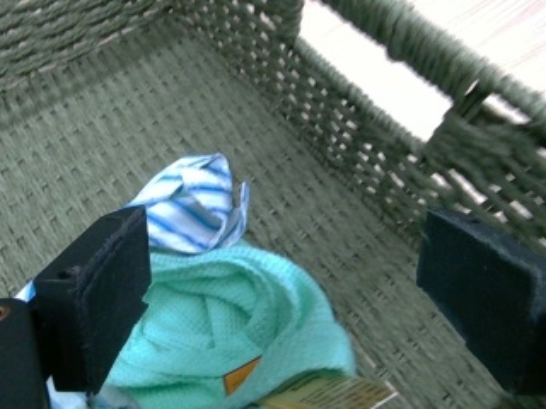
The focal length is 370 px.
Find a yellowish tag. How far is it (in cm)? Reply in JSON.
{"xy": [323, 389], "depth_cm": 11.8}
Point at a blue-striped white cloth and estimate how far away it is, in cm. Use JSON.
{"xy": [195, 220], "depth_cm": 17.2}
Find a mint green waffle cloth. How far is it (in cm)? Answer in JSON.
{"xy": [238, 311], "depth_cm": 17.5}
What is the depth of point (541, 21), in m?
0.285
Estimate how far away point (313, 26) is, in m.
0.289
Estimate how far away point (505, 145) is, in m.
0.119
